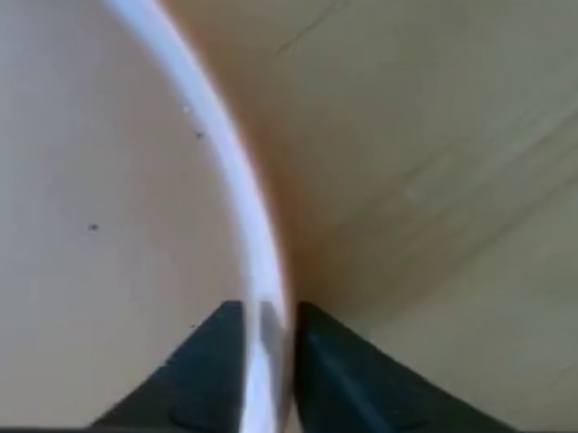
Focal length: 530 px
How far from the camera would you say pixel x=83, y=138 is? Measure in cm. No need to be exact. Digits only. 10
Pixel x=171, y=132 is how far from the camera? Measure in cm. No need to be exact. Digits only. 10
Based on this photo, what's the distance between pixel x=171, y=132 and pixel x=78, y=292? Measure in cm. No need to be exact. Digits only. 5
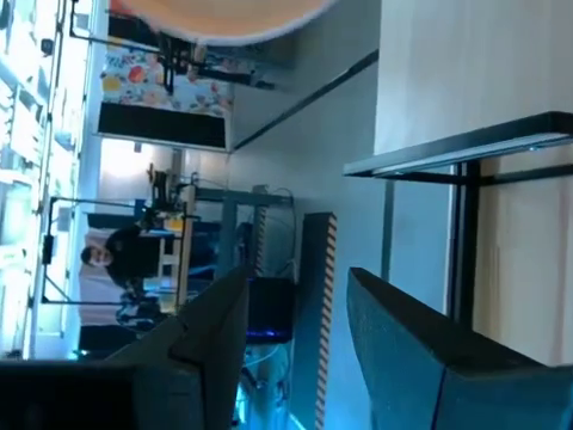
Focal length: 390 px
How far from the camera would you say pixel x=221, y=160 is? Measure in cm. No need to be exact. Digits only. 566
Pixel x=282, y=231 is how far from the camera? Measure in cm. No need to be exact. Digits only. 345
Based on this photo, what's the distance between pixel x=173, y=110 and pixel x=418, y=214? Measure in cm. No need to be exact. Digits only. 439
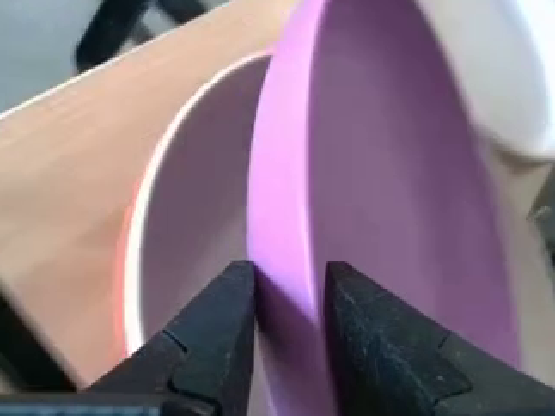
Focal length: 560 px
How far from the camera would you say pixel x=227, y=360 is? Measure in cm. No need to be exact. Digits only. 7
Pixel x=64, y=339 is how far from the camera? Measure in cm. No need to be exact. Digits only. 17
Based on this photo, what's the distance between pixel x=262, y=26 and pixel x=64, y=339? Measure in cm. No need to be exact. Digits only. 17
